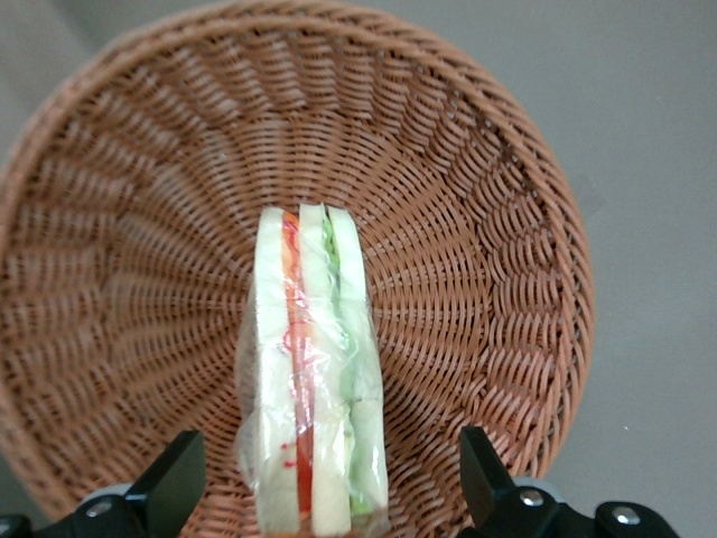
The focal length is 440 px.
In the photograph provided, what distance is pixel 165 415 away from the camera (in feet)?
0.81

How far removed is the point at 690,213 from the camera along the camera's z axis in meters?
0.27

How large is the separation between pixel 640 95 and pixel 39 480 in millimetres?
389

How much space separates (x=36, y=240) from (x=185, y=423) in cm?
12.3

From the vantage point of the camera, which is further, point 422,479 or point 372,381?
point 422,479

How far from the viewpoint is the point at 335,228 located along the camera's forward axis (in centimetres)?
20.0

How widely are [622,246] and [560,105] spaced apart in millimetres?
94

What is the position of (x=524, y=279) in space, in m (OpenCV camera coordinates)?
(0.085, 0.002, 0.227)

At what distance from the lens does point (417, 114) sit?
0.22 meters

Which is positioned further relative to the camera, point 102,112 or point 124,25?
point 124,25

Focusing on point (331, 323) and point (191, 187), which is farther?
point (191, 187)

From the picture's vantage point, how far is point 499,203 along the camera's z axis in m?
0.23

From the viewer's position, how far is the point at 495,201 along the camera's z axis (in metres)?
0.23

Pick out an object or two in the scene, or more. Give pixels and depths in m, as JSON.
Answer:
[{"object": "basket", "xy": [482, 224], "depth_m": 0.241}, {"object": "sandwich", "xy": [315, 382], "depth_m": 0.163}]

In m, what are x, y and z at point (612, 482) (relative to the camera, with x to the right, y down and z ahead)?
(0.158, 0.130, 0.272)

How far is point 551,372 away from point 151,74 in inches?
9.51

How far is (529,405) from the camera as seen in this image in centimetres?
21.8

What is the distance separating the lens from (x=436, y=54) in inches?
7.92
